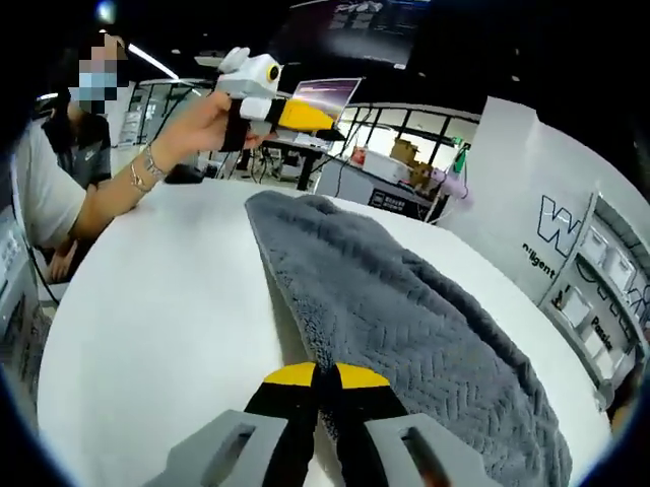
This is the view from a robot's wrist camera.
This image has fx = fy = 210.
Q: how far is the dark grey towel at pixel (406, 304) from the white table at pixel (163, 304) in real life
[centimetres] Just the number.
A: 25.1
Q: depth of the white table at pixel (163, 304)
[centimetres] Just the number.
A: 13.6
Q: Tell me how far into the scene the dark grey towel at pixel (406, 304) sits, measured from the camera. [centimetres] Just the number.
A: 23.7
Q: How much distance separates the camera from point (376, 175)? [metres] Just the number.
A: 2.024
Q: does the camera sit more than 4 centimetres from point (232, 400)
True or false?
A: True.
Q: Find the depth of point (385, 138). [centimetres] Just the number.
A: 401.0
